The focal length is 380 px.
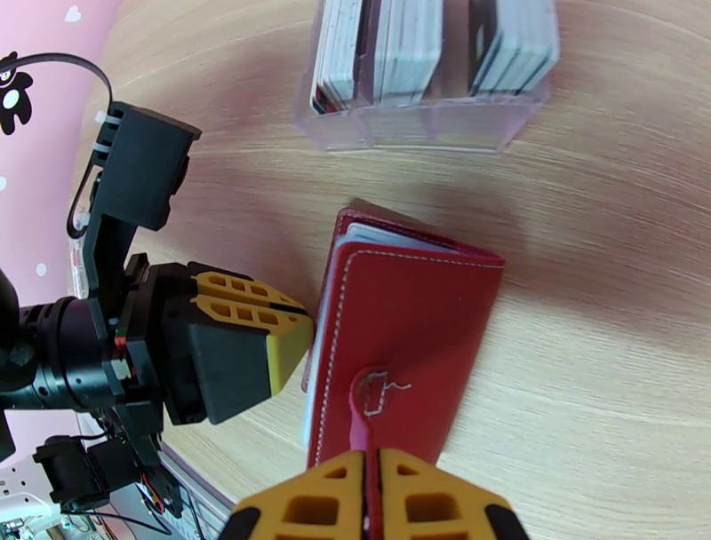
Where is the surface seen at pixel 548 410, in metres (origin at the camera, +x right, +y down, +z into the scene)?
(0.082, 0.059, 0.146)

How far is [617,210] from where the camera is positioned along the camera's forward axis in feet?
0.41

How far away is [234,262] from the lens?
8.99 inches

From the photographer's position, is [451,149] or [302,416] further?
[302,416]

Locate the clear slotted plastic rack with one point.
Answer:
(427, 125)

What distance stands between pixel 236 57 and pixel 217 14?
0.230 ft

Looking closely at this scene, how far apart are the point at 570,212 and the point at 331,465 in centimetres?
12.9

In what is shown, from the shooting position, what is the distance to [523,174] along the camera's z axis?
0.469 ft

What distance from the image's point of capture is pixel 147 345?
4.72 inches

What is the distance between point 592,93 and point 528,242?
0.246 feet

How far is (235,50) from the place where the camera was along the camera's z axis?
0.22 m

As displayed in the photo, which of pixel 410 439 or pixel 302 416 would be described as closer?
pixel 410 439

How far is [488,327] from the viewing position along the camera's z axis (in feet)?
0.52

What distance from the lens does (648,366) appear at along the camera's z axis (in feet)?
0.40

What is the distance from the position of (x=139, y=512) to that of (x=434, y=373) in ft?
1.92

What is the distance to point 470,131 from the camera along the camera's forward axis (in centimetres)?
14.8

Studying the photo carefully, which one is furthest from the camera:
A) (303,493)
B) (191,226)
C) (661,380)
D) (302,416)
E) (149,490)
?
(149,490)

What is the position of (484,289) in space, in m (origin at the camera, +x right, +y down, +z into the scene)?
(0.045, 0.004, 0.138)
